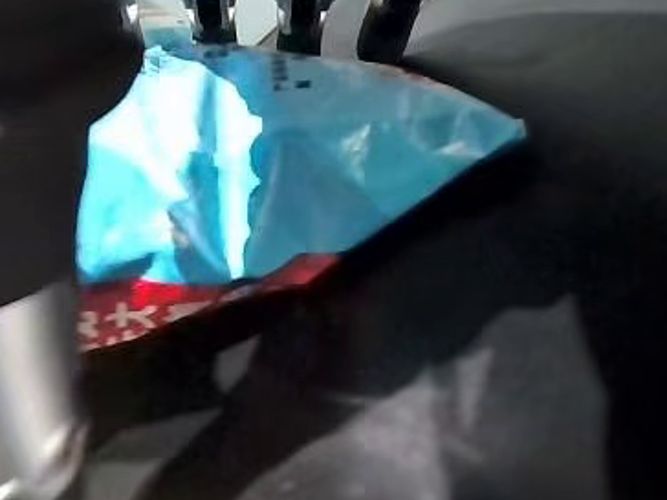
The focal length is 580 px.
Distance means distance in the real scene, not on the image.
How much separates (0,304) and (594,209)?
0.11 m

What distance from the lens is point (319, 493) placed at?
0.12 metres

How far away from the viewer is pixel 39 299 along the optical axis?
0.220 ft

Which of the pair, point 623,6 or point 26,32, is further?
point 623,6

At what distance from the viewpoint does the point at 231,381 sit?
0.464 feet

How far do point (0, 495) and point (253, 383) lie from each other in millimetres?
67

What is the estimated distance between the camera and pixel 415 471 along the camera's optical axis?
11.0 centimetres

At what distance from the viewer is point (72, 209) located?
65 mm

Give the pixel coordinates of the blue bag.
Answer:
(266, 158)

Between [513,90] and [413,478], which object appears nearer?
[413,478]

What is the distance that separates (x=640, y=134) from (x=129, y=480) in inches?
5.39

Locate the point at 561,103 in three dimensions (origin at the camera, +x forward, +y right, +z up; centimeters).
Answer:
(14.3, 5.0, 3.4)

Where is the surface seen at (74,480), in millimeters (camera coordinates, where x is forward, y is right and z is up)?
(86, -40, -36)

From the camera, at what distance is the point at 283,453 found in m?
0.13

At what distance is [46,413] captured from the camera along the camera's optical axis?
0.249 feet

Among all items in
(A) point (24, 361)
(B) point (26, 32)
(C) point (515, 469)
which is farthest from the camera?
(C) point (515, 469)

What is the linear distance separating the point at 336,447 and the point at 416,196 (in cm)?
5.4

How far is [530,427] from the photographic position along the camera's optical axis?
0.344ft
